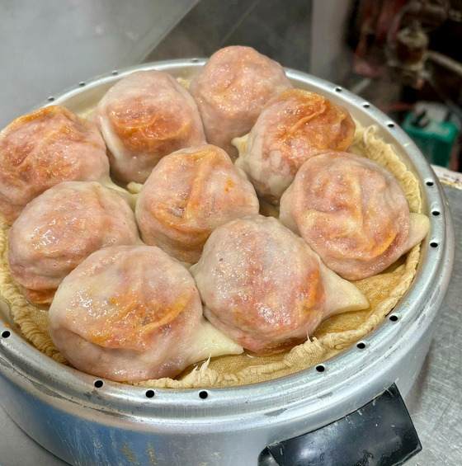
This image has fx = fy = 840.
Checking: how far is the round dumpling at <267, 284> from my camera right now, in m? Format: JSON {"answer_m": 0.458}
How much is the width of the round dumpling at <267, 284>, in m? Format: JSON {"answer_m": 0.069}
